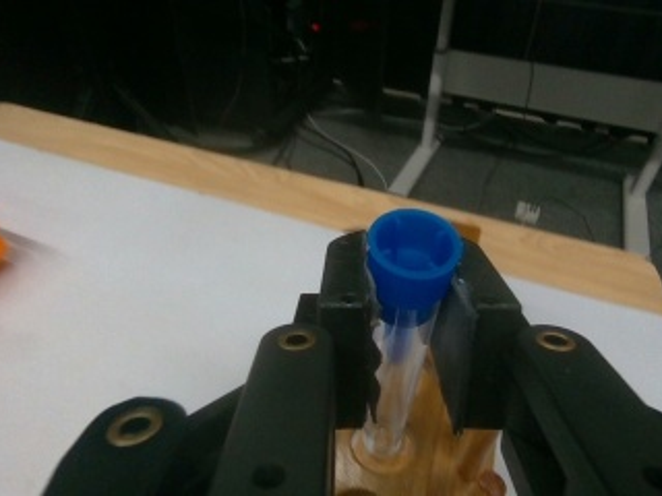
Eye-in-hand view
[INFO] the spot at column 199, row 385 depth beyond the blue cap @ column 414, row 253 (m): 0.18
[INFO] depth at the spot at column 495, row 116 (m): 1.96
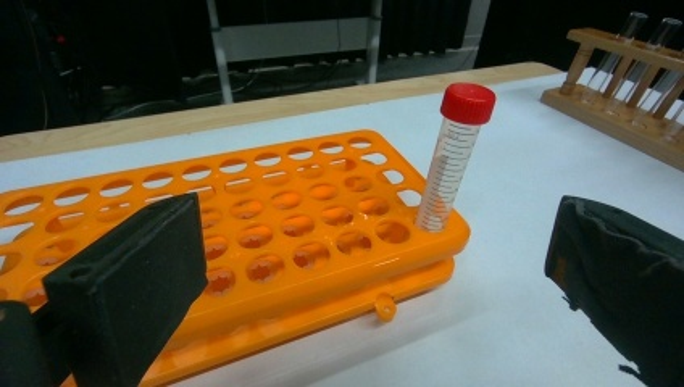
[INFO] the spot at column 607, row 197 depth beyond the spot at column 296, row 189 (m): 0.08
[INFO] depth at the orange plastic rack @ column 266, row 242 (m): 0.18
